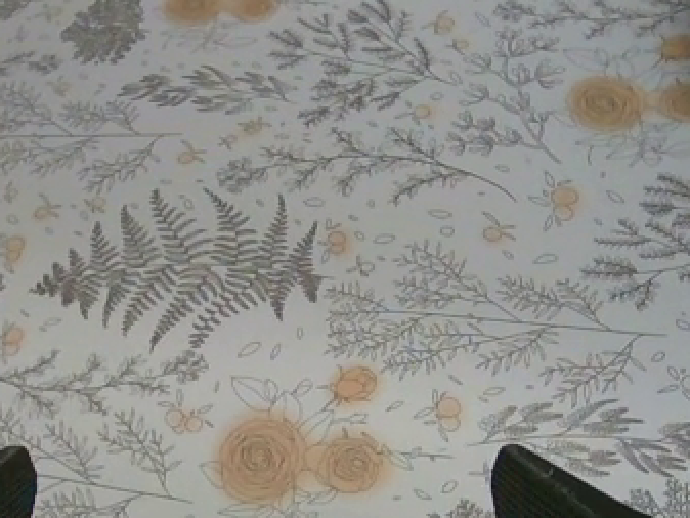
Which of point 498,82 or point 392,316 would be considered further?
point 498,82

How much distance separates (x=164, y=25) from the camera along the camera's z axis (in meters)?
0.526

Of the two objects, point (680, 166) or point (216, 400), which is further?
point (680, 166)

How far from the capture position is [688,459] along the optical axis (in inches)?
13.62

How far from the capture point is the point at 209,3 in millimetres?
533

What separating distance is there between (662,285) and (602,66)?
14.1 centimetres

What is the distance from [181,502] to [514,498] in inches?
9.84

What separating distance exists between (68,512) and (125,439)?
43 millimetres

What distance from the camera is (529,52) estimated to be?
48.2 centimetres

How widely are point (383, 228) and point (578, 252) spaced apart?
9.6cm

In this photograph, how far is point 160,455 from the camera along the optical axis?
1.199ft

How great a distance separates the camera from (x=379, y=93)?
476 mm

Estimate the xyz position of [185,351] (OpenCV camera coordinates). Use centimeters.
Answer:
(-8.0, 4.6, 39.5)

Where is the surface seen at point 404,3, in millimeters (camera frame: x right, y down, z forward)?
(34, -153, 514)

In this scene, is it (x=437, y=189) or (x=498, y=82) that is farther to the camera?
(x=498, y=82)

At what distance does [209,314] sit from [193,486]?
9.0 cm

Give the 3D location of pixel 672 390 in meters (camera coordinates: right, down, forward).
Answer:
(0.144, 0.058, 0.363)

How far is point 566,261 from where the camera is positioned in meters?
0.404

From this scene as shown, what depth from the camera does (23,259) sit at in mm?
435

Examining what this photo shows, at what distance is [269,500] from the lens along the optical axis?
350mm

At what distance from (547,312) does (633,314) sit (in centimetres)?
3.8

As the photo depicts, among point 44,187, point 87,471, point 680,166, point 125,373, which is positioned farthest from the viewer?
point 44,187

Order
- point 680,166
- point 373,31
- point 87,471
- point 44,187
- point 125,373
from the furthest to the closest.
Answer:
1. point 373,31
2. point 44,187
3. point 680,166
4. point 125,373
5. point 87,471
